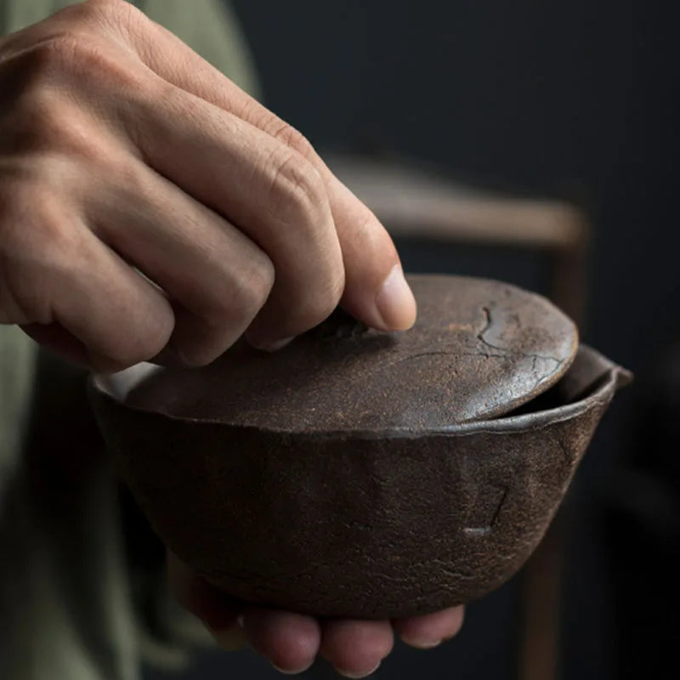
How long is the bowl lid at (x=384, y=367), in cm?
9.7
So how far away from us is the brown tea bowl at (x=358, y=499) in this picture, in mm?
322
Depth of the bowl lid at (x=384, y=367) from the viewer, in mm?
346
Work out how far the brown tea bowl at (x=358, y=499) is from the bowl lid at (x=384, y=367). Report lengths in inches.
1.4
